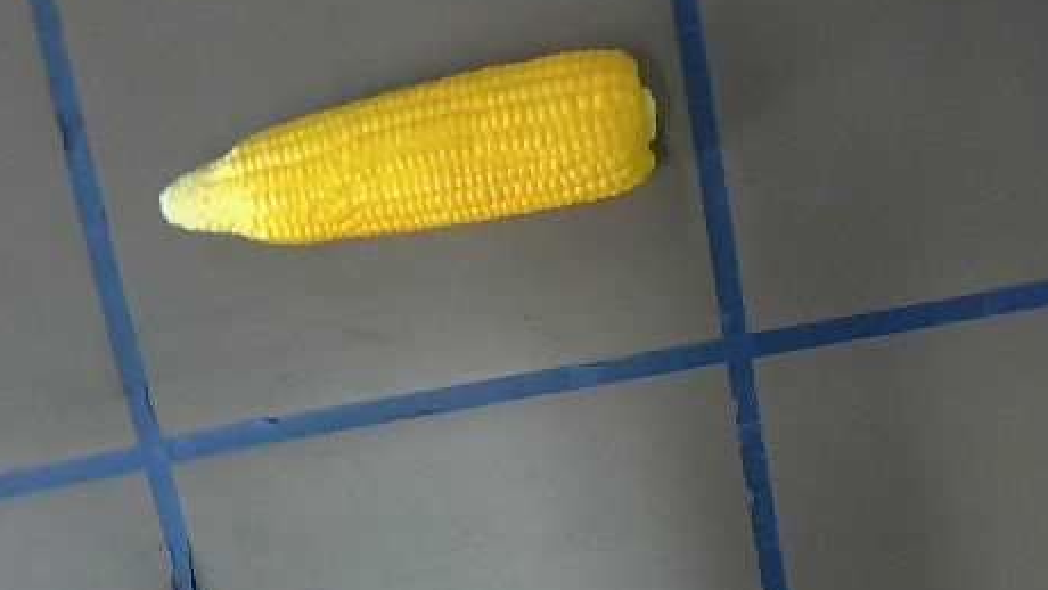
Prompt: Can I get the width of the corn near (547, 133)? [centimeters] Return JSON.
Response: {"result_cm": 4.7}

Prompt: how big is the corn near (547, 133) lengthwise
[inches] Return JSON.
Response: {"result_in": 7.2}

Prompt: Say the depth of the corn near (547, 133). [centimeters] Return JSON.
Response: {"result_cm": 35.7}

